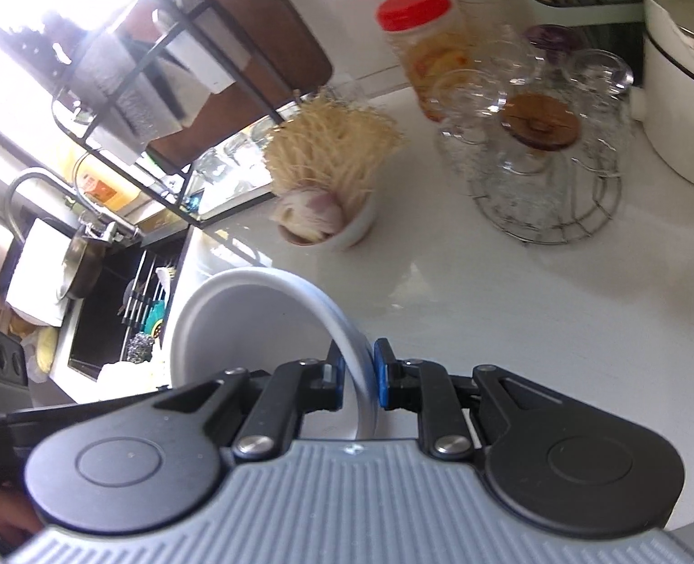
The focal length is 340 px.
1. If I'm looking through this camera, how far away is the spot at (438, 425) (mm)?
62 mm
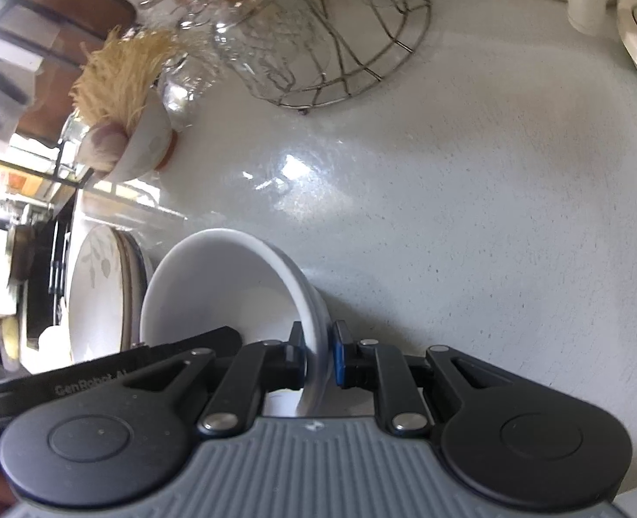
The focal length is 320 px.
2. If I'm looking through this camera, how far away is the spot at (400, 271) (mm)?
172 mm
